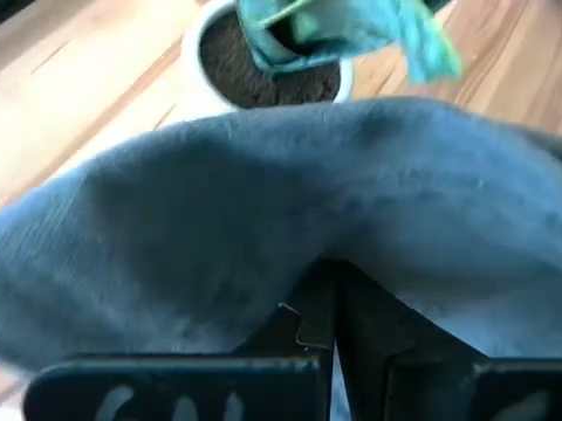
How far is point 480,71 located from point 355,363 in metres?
0.362

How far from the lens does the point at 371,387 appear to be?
68mm

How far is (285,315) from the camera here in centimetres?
7.1

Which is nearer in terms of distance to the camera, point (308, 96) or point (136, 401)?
point (136, 401)

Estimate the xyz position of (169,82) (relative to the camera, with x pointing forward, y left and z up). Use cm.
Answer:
(27.7, 8.0, 9.2)

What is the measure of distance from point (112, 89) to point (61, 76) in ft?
0.107

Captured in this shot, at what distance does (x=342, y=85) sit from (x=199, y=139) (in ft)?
0.468

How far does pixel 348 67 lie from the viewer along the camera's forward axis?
0.719ft

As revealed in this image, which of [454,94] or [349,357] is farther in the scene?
[454,94]

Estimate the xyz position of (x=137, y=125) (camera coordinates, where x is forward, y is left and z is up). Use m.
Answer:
(0.261, 0.096, 0.057)

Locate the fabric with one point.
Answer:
(314, 211)

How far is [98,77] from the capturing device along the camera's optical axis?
26.7 cm

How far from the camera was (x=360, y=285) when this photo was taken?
3.34 inches

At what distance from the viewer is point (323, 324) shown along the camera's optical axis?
0.221ft

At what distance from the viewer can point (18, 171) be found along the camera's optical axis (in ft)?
0.777

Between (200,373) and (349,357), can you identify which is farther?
(349,357)

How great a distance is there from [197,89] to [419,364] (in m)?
0.186

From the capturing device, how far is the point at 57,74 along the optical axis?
26.2 centimetres
